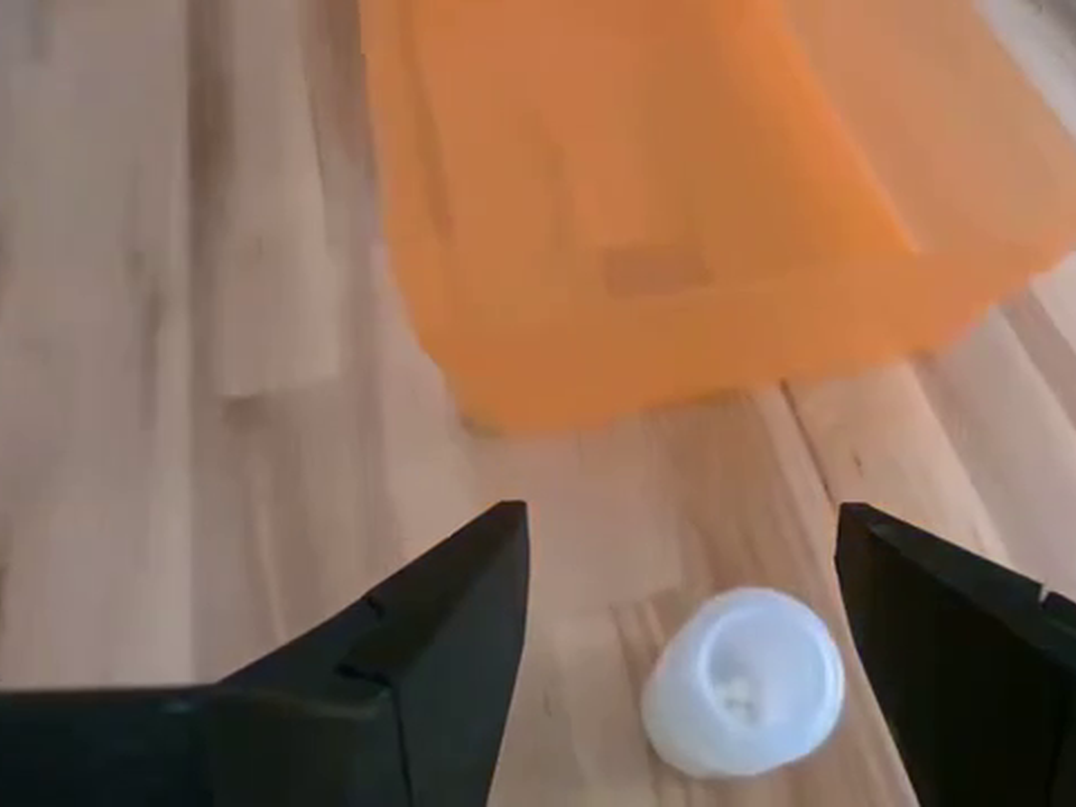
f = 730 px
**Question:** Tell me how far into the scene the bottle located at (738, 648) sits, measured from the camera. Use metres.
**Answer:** 0.181 metres.

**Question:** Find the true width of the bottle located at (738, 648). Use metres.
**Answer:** 0.051 metres.

